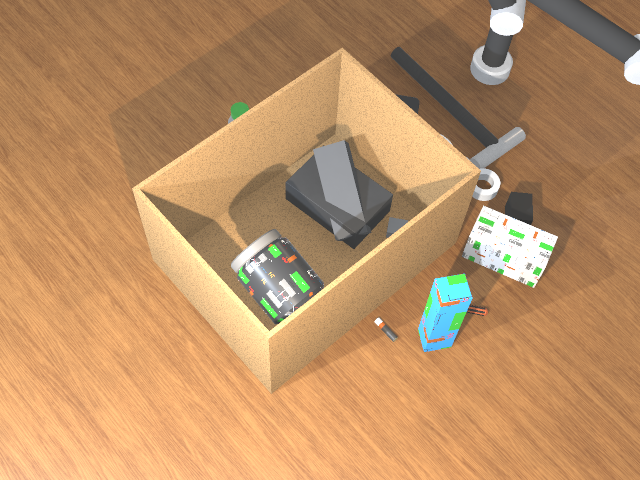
| the block at [520, 207] range from camera | 145 cm |
| the block at [520, 207] distance from the hammer at [461, 113] | 22 cm |
| the hammer at [461, 113] distance from viewpoint | 157 cm |
